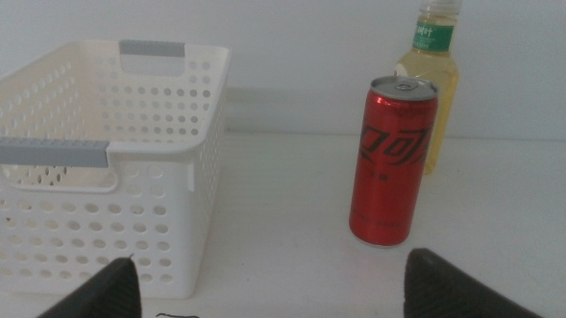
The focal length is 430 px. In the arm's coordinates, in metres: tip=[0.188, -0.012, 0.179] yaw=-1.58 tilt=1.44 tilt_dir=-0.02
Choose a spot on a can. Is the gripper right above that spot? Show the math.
Can: pixel (395, 164)
Where the gripper would land: below the image
Offset right in the image ≈ 0.113 m
Offset up in the image ≈ 0.219 m
Image right, in the arm's axes = (cos(yaw), sin(yaw)) = (cos(-1.58), sin(-1.58)) = (-0.009, -1.000)
Image up, in the arm's axes = (-sin(yaw), cos(yaw)) = (1.000, -0.009)
Move = offset right × image right + offset up × image up = 0.113 × (-0.009, -1.000) + 0.219 × (1.000, -0.009) = (0.218, -0.115) m
Target = tip + move = (0.188, -0.012) + (0.218, -0.115) = (0.406, -0.127) m
Length of the move = √(0.218² + (-0.115)²) = 0.246 m
Lined up (within 0.02 m)? 0.246 ≥ 0.02, so no
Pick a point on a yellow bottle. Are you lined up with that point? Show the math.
Yellow bottle: pixel (445, 80)
Where the gripper would land: below the image
Offset right in the image ≈ 0.199 m
Offset up in the image ≈ 0.355 m
Image right, in the arm's axes = (cos(yaw), sin(yaw)) = (cos(-1.58), sin(-1.58)) = (-0.009, -1.000)
Image up, in the arm's axes = (-sin(yaw), cos(yaw)) = (1.000, -0.009)
Move = offset right × image right + offset up × image up = 0.199 × (-0.009, -1.000) + 0.355 × (1.000, -0.009) = (0.353, -0.202) m
Target = tip + move = (0.188, -0.012) + (0.353, -0.202) = (0.541, -0.214) m
Length of the move = √(0.353² + (-0.202)²) = 0.407 m
Lined up (within 0.02 m)? 0.407 ≥ 0.02, so no
